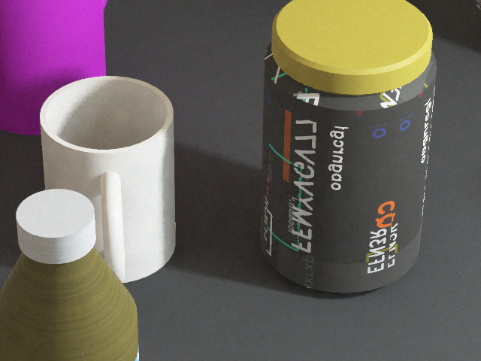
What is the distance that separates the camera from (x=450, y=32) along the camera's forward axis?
3.556 ft

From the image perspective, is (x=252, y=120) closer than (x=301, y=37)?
No

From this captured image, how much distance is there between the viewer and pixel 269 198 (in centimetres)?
87.0

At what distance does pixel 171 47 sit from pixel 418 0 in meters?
0.17

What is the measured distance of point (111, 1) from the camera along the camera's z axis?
1.11m

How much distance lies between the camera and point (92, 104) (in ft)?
2.94

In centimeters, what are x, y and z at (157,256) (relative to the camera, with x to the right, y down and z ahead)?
(-4.3, 4.0, 89.3)

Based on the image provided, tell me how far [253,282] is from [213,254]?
3.1 centimetres

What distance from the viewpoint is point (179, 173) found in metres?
0.96

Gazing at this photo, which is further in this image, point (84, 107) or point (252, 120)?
point (252, 120)

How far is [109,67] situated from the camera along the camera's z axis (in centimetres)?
104.9

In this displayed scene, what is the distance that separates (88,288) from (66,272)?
0.01 meters

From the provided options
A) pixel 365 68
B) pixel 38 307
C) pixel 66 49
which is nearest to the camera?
pixel 38 307

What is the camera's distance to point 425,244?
91.7 cm

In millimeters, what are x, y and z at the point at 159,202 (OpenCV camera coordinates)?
(-41, 11, 873)

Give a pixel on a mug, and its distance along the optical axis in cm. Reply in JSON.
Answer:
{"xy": [116, 175], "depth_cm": 84.3}

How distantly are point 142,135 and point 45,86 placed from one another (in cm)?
9.5

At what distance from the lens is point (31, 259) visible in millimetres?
658
